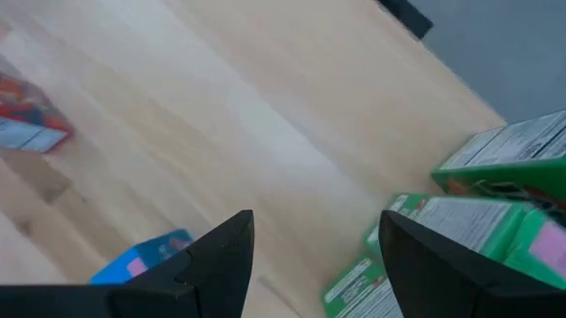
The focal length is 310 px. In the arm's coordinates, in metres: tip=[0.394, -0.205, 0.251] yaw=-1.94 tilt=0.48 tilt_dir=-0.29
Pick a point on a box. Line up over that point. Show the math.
Box: pixel (22, 124)
Going straight down, the gripper lands at: (311, 216)
Error right in the image ≈ -0.276 m
Error up in the image ≈ 0.084 m
Image right, in the arm's axes = (cos(yaw), sin(yaw)) = (cos(-1.94), sin(-1.94)) = (-0.361, -0.933)
Image up, in the arm's axes = (-sin(yaw), cos(yaw)) = (0.933, -0.361)
Move = error right × image right + error up × image up = -0.276 × (-0.361, -0.933) + 0.084 × (0.933, -0.361) = (0.178, 0.227) m
New position = tip + move = (0.394, -0.205) + (0.178, 0.227) = (0.572, 0.022) m
Distance to move = √(0.178² + 0.227²) = 0.288 m
Already lined up (within 0.02 m)? 0.288 ≥ 0.02, so no
